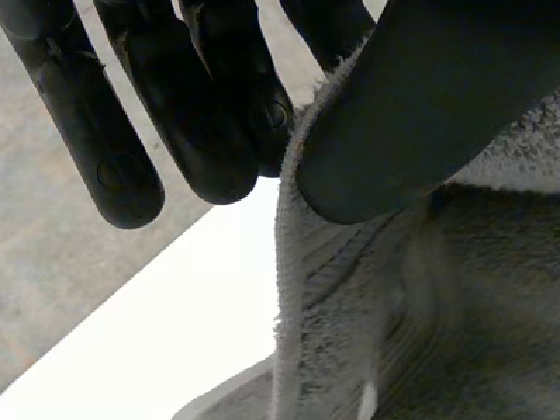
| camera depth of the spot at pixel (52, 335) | 63.4 centimeters |
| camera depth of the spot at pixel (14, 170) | 60.0 centimeters |
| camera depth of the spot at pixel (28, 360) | 62.9 centimeters |
